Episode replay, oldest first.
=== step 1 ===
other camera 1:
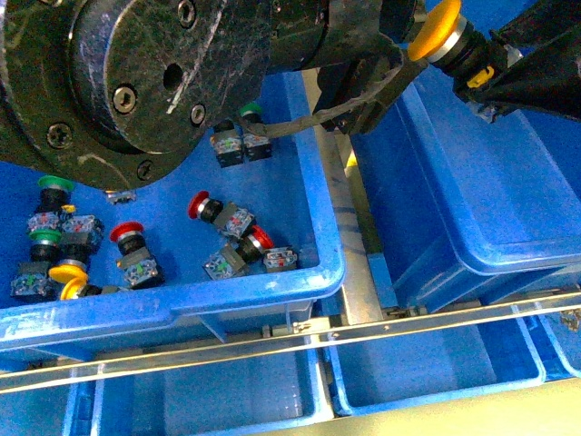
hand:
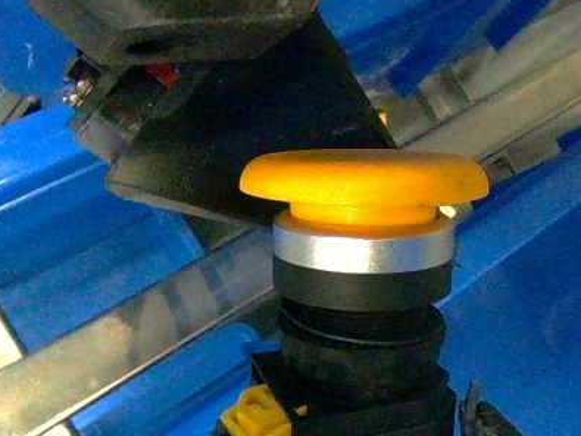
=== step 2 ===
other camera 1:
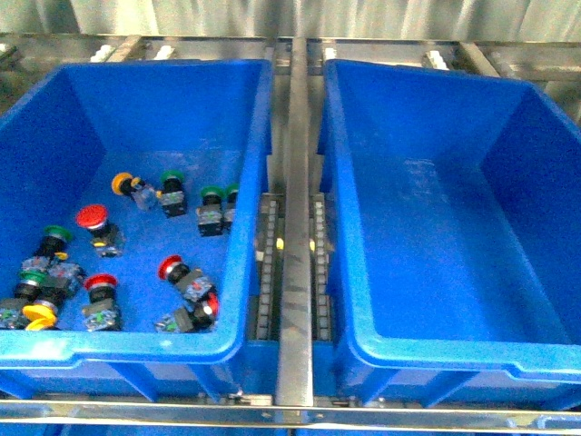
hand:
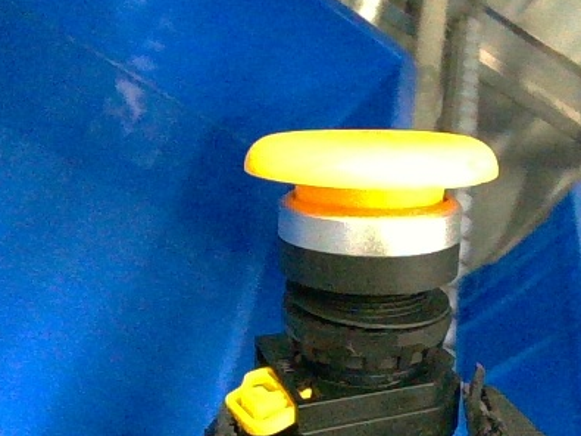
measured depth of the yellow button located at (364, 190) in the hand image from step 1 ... 0.077 meters
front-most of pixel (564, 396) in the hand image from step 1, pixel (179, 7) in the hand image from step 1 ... pixel (179, 7) in the hand image from step 1
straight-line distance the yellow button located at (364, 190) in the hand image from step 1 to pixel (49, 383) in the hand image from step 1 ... 0.232 meters
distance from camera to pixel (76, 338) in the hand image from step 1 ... 0.270 meters
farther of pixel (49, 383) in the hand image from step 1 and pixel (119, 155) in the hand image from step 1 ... pixel (49, 383) in the hand image from step 1
